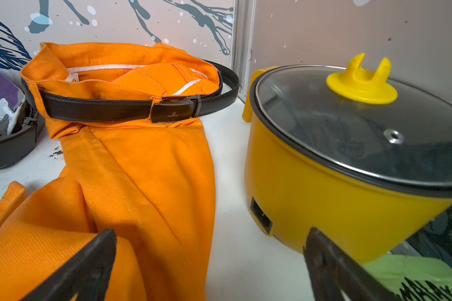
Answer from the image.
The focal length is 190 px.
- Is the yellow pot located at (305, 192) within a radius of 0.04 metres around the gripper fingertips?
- nope
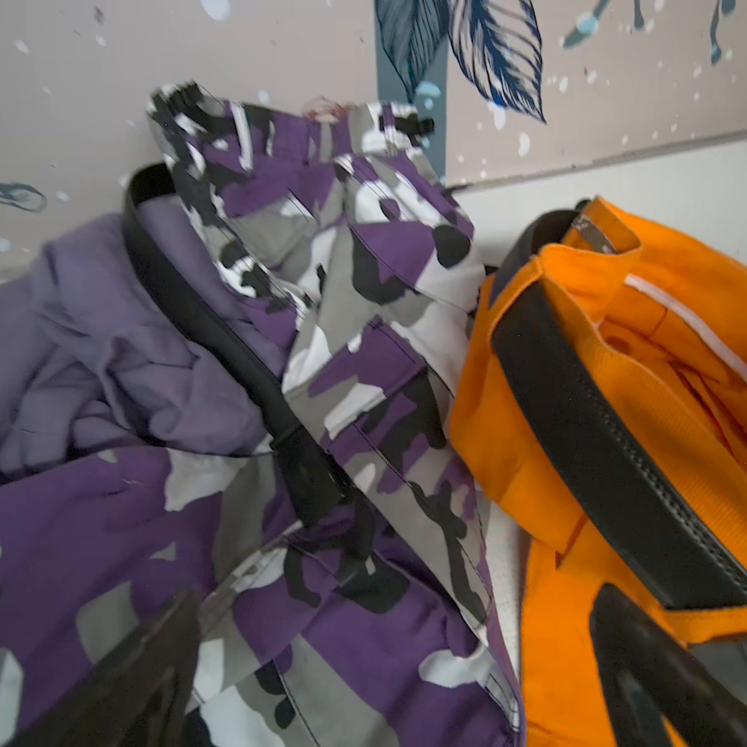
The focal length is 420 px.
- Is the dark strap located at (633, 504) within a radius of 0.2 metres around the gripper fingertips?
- yep
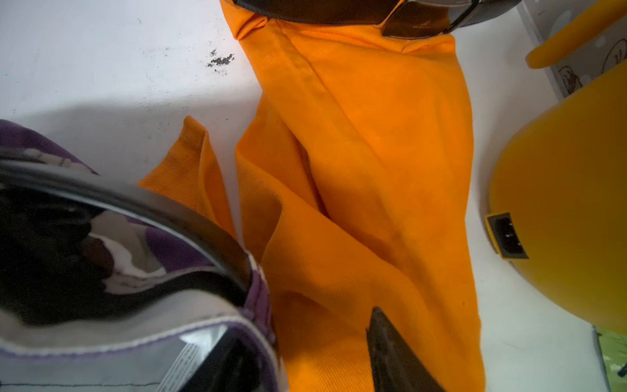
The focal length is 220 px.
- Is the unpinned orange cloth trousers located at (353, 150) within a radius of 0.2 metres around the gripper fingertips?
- yep
